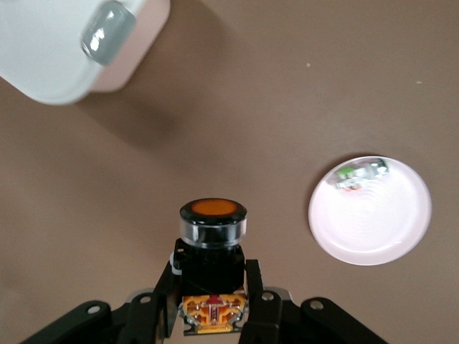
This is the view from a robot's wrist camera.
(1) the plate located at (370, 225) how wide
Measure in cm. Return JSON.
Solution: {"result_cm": 18.8}
